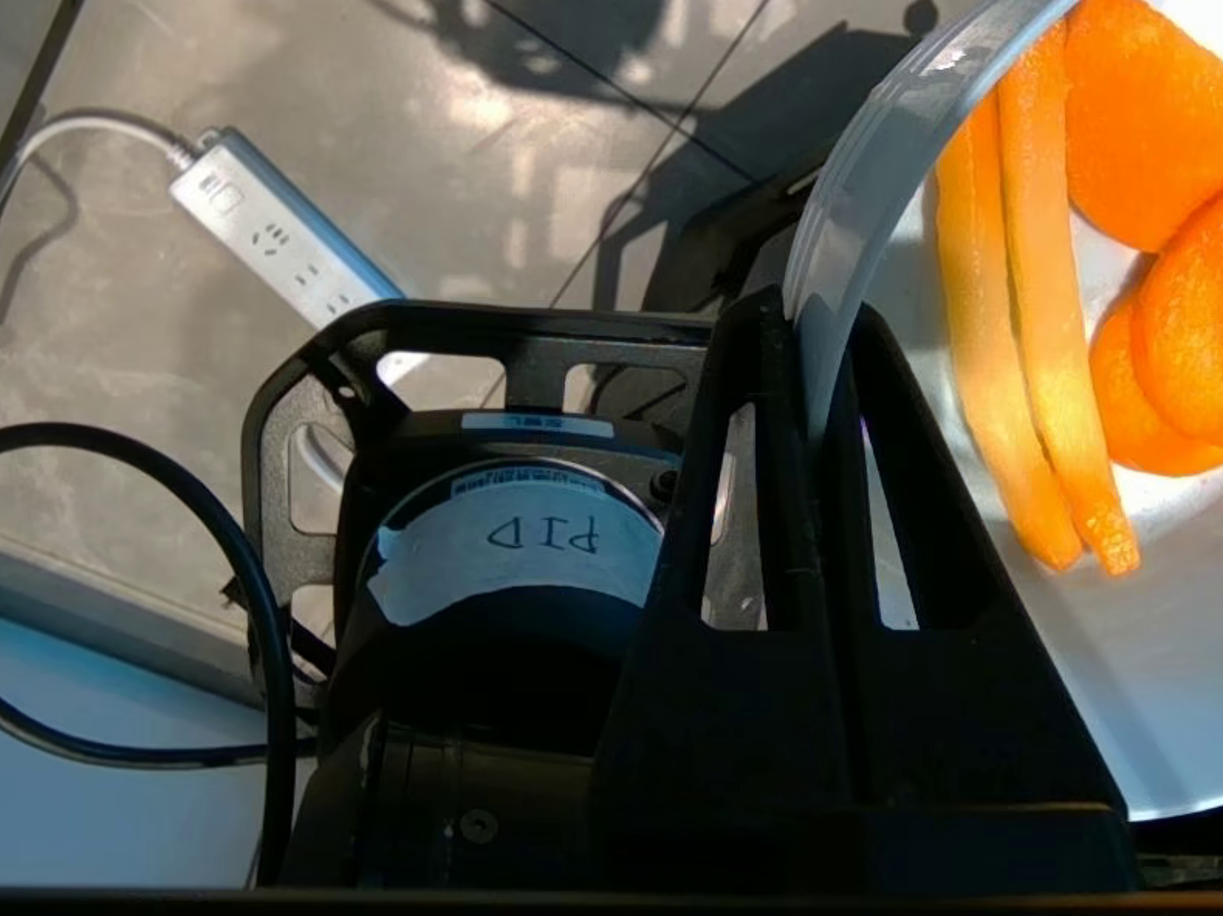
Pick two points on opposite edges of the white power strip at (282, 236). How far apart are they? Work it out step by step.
True size ≈ 6.5 cm
Edge pixels: (251, 269), (313, 206)
Size in pixels = √((313 - 251)² + (269 - 206)²) = 88 px
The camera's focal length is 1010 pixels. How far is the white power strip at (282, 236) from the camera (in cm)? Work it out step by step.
Distance from the camera = focal length × true size / size in pixels = 1010 × 6.5 / 88 = 74.6 cm
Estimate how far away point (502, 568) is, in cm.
23.3
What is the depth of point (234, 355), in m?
0.797
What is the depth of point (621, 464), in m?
0.279
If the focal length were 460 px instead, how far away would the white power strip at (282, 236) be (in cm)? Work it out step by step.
Distance from the camera = focal length × true size / size in pixels = 460 × 6.5 / 88 = 34.0 cm
